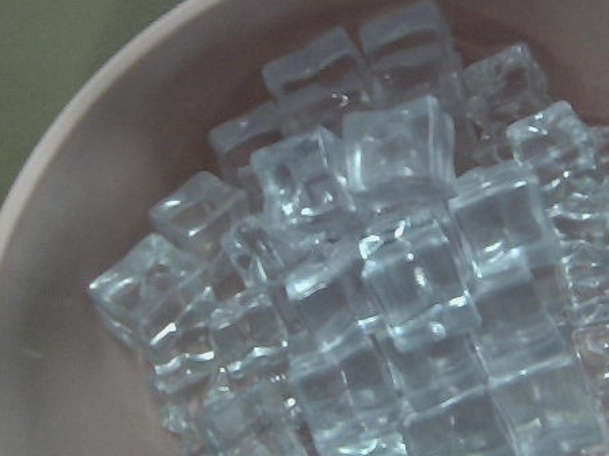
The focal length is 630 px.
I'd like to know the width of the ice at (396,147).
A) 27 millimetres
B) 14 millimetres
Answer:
A)
